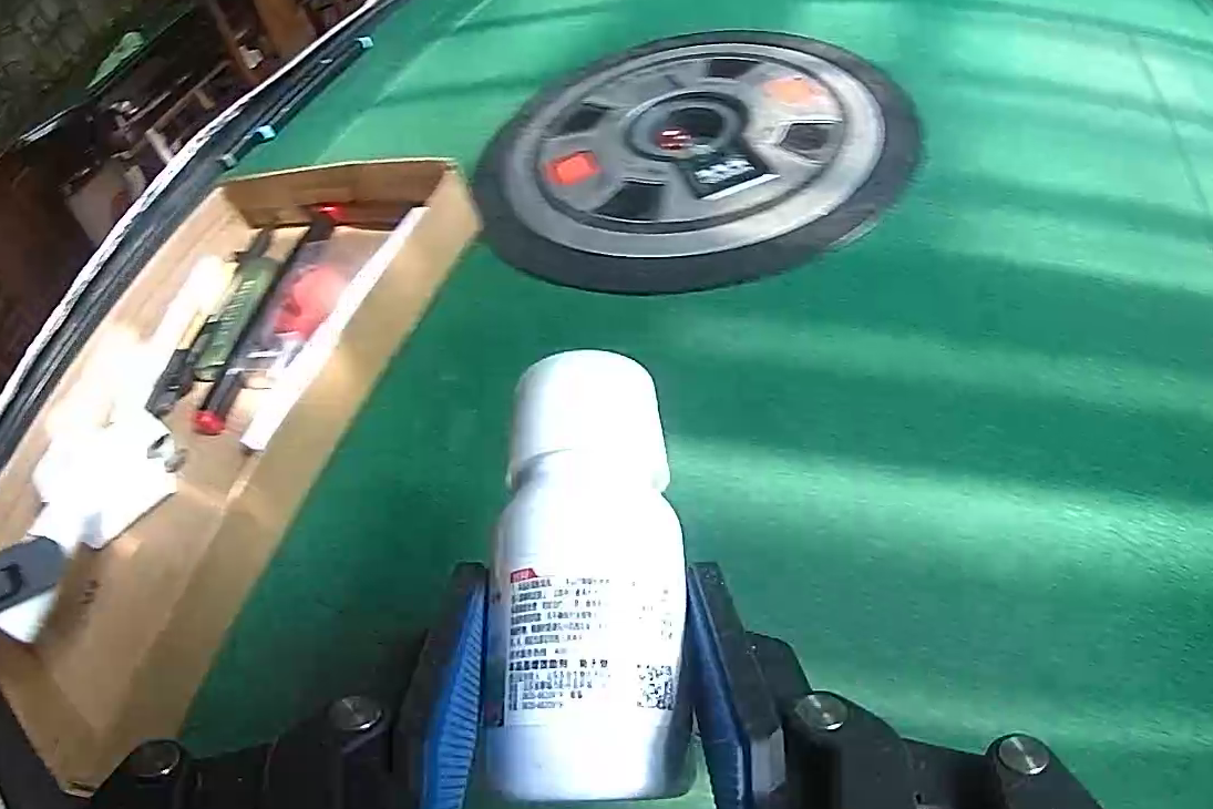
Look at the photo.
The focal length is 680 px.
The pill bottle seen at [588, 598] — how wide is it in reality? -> Approx. 33 mm.
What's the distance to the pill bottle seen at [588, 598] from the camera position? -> Approx. 100 mm.
